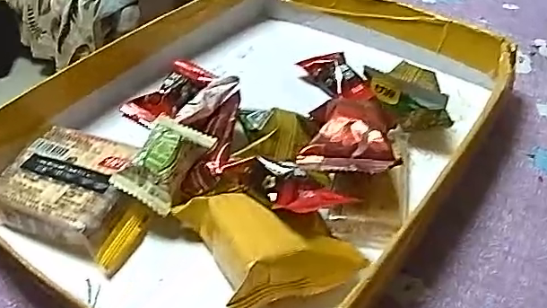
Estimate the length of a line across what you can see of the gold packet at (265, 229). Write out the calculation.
Physical size ≈ 5.2 cm
Opposite edges: (246, 194), (302, 296)
Size in pixels = √((302 − 246)² + (296 − 194)²) = 116 px
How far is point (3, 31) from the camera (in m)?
0.107
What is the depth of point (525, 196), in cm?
29.4
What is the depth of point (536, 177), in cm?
30.6
